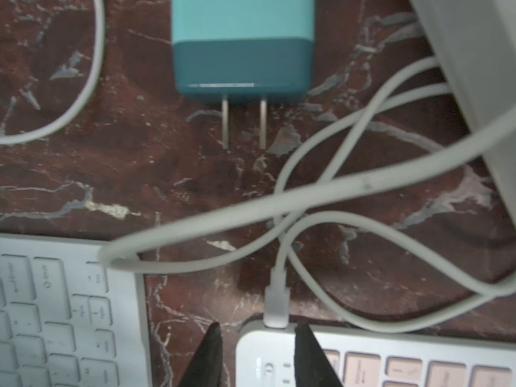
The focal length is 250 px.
Input: Report the vector from the camera to the teal charger as three numbers in millimetres, with axes x right, y down, z forward.
Output: (-4, -46, 70)
